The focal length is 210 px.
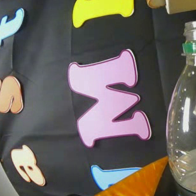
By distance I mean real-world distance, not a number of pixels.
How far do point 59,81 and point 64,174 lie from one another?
1.413ft

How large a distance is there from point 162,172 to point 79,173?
75.6cm

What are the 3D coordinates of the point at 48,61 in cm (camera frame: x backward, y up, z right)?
(-89.3, 16.1, -23.3)

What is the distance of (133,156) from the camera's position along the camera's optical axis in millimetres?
697

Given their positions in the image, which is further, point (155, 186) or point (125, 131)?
point (125, 131)

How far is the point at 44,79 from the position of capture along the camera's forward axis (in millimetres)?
893

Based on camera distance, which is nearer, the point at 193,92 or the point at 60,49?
the point at 193,92

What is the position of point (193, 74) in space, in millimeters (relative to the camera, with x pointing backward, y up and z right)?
(-96, 13, 47)

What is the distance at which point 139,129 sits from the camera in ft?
2.254

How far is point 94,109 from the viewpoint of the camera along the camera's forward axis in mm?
765

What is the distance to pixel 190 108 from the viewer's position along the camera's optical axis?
0.316 feet

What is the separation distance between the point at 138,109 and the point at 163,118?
8.7 cm

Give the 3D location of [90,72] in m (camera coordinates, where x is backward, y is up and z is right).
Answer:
(-0.782, 0.104, -0.029)

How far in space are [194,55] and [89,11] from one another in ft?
2.731

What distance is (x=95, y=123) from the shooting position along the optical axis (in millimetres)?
760

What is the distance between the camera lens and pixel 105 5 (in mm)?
801

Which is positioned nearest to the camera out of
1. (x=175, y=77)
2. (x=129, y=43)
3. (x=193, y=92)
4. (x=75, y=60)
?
(x=193, y=92)

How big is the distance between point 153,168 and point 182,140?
0.140ft

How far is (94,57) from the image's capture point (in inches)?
30.85

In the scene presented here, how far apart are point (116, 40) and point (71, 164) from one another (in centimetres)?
57.9

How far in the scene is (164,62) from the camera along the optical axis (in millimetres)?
661

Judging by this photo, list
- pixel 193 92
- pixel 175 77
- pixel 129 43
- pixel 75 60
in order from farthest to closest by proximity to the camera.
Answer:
pixel 75 60
pixel 129 43
pixel 175 77
pixel 193 92
